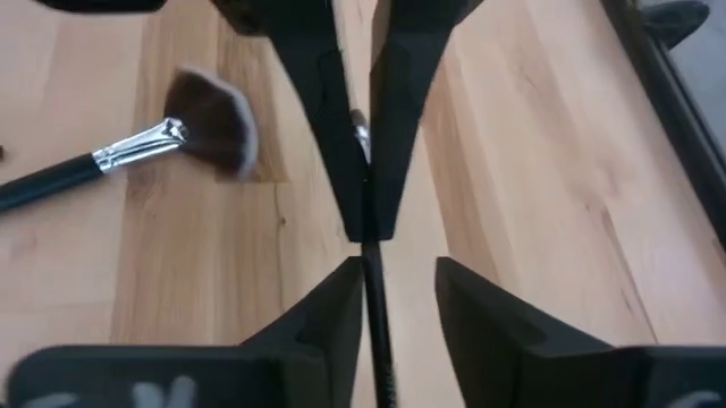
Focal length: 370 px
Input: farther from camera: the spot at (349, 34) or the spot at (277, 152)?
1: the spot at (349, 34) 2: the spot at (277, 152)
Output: 1
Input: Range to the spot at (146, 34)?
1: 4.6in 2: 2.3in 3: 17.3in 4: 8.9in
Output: 4
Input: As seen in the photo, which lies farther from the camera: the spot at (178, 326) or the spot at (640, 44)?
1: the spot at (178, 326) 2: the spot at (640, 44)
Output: 2
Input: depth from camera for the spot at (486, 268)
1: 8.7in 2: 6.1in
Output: 1
